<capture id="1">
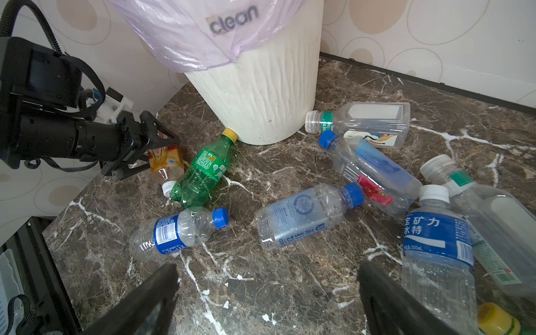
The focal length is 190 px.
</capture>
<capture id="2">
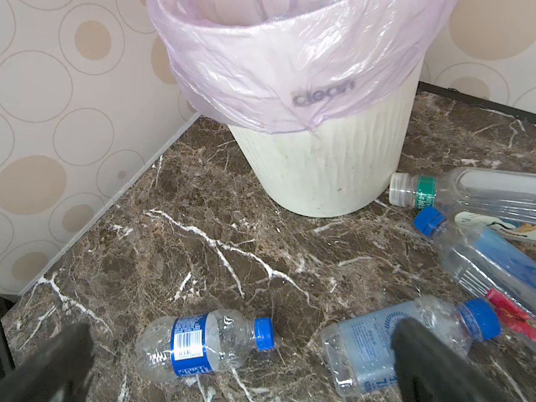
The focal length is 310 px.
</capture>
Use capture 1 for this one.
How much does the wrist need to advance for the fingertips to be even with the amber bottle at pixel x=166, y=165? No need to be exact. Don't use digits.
Twenty-six centimetres.
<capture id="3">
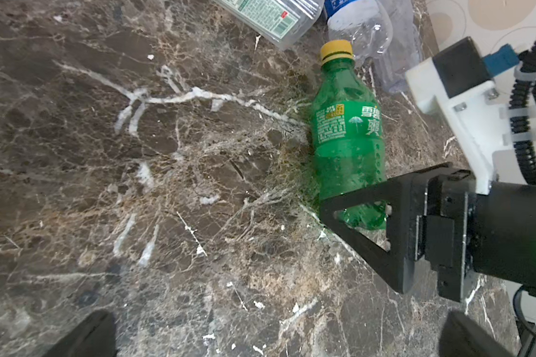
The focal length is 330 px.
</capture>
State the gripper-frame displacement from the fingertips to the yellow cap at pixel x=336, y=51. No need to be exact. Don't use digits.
Six centimetres to the right; three centimetres up; twenty-three centimetres forward.
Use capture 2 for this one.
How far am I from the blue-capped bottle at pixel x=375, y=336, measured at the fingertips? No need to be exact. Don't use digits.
Twenty-six centimetres.
